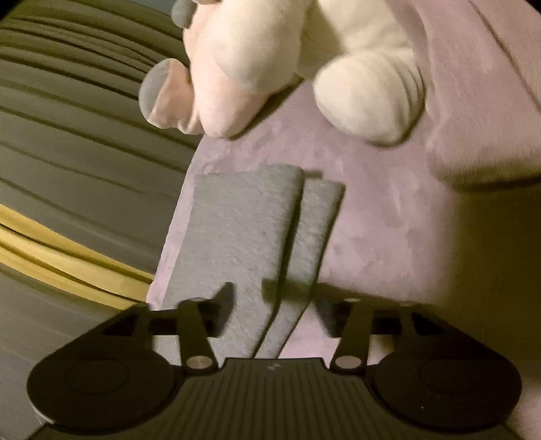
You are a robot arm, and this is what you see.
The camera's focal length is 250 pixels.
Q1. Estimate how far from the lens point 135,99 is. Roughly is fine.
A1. Around 0.99 m.

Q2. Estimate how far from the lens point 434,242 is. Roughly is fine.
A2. Around 0.10 m.

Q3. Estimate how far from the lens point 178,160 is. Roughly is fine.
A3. Around 1.17 m.

